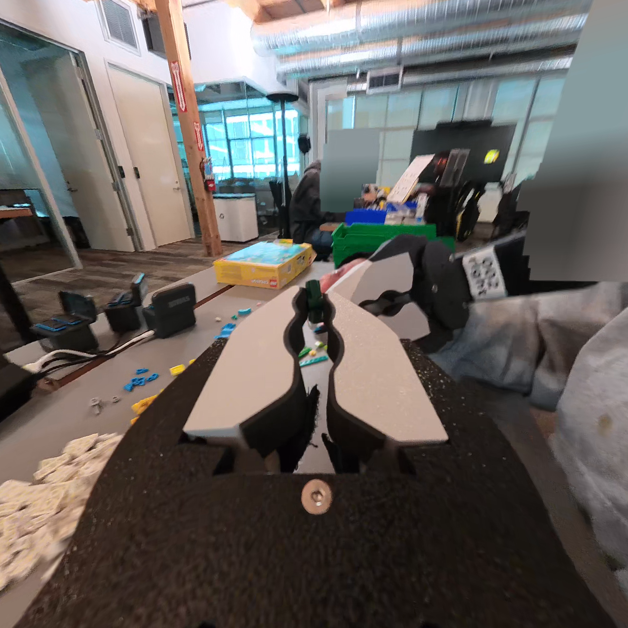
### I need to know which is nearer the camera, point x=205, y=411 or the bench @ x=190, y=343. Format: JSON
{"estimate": "point x=205, y=411"}

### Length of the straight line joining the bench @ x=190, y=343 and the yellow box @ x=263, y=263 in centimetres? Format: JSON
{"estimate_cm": 29.5}

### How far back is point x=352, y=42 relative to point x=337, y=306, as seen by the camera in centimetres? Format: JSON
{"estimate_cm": 370.2}

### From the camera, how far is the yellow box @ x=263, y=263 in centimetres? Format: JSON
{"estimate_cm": 66.9}

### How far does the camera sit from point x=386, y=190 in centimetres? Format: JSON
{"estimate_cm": 302.5}

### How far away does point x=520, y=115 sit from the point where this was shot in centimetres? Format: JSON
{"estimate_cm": 493.2}

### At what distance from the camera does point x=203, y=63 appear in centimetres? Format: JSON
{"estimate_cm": 402.1}

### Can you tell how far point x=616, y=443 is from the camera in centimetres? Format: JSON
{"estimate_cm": 18.0}

